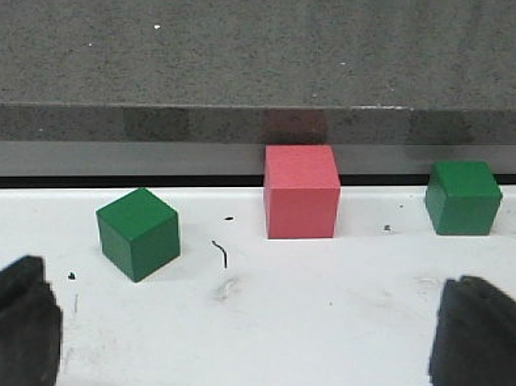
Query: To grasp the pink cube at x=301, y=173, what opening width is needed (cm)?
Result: 6.3 cm
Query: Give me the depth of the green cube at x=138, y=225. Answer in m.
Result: 0.510 m
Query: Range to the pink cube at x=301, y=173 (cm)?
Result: 55.2 cm
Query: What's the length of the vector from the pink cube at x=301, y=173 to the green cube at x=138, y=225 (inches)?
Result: 5.7 in
